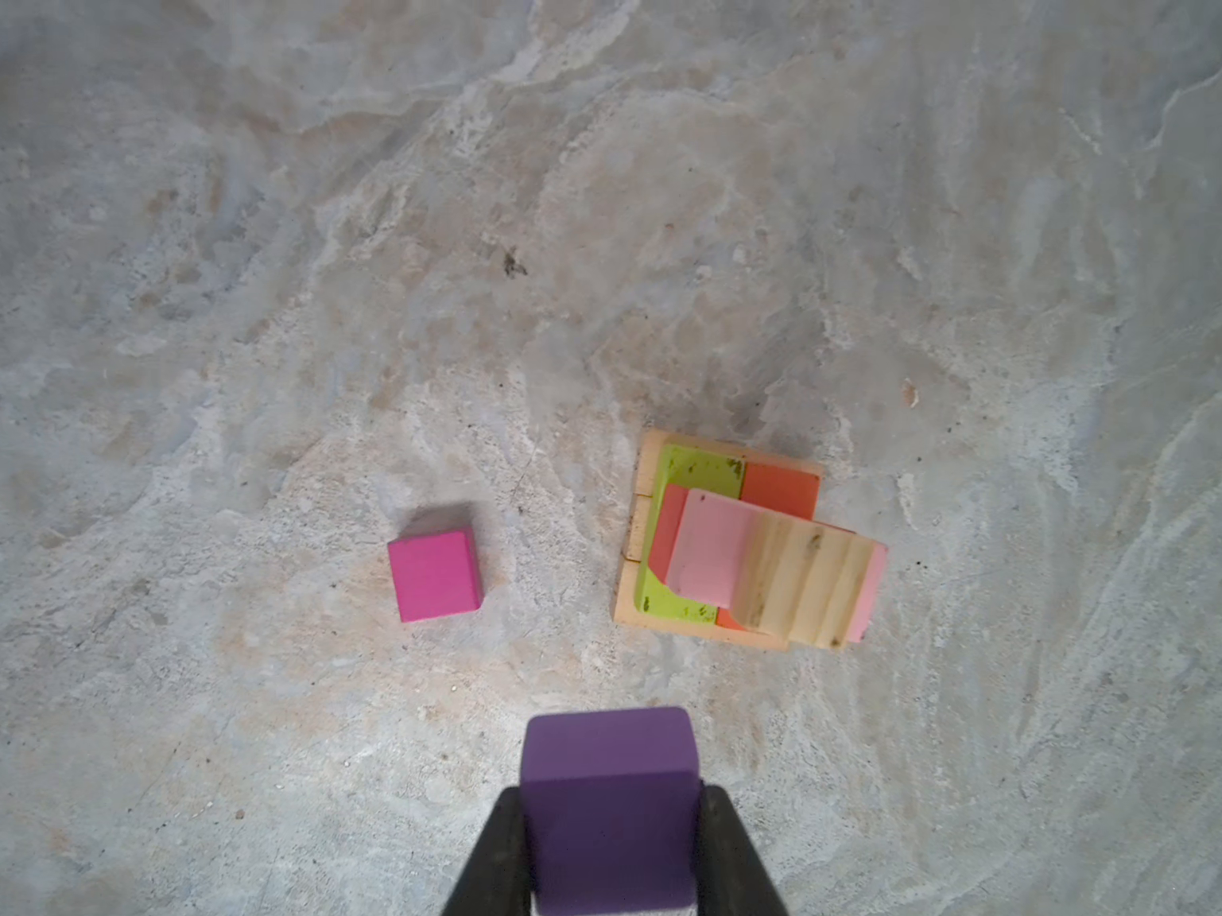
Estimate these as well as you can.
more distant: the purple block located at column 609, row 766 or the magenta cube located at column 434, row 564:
the magenta cube
